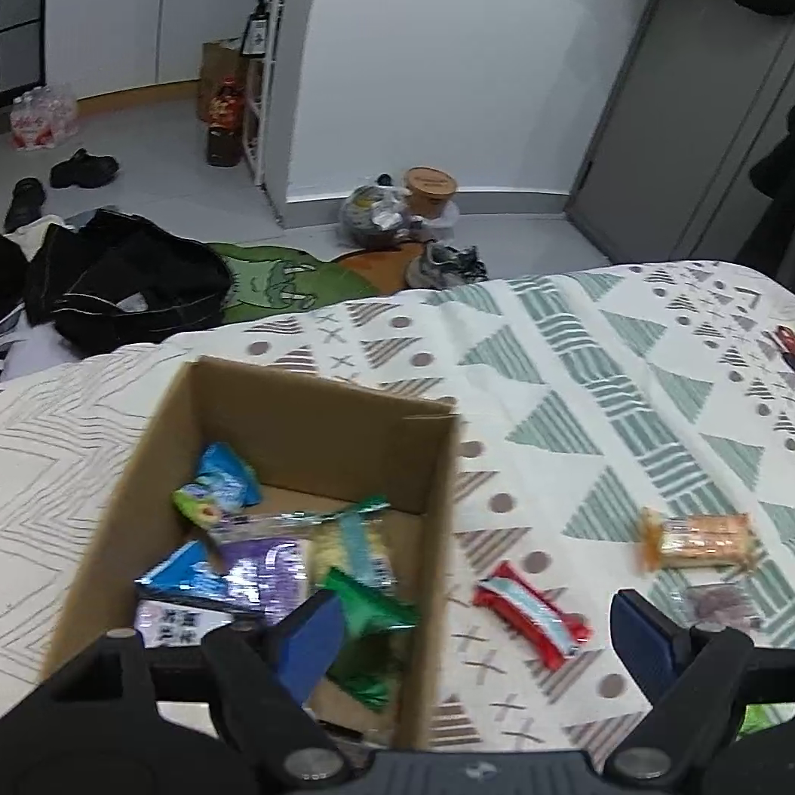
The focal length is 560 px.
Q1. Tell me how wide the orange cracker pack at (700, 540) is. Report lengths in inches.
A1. 1.5 in

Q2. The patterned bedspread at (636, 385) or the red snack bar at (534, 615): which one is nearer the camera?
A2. The red snack bar

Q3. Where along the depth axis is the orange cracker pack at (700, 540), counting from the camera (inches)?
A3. 14.6 in

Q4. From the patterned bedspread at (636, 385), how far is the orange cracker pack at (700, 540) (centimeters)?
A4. 17.4 cm

